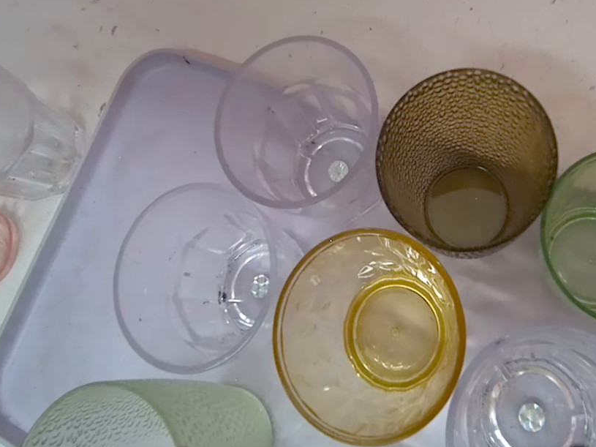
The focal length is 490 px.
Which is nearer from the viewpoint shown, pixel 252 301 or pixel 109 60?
pixel 252 301

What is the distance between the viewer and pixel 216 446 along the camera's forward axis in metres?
0.232

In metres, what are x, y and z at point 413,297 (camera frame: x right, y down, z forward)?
(0.070, 0.041, 0.288)

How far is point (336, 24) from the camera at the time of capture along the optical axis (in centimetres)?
34.9

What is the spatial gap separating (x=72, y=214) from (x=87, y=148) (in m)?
0.046

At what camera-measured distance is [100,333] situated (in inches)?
14.21

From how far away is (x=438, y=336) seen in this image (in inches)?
11.00

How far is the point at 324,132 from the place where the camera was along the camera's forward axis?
32.4cm

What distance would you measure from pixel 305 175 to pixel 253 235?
1.94 inches

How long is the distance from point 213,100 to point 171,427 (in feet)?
0.736

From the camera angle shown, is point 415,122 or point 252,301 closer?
point 415,122

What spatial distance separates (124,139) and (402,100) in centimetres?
24.3

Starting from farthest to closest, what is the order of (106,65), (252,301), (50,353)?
(106,65), (50,353), (252,301)

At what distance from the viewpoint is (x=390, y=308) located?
29.1cm

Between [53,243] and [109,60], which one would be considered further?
[109,60]

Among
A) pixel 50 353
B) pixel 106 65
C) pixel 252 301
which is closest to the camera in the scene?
pixel 252 301

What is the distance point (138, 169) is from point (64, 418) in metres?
0.194

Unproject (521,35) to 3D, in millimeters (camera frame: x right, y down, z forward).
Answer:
(148, -117, 301)

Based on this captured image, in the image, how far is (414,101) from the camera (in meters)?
0.219

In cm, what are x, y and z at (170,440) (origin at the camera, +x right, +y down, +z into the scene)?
(-4.7, 7.8, 20.5)

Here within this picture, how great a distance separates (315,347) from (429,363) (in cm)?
7.2

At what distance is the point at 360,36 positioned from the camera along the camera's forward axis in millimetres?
341

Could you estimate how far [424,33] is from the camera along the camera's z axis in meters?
0.325
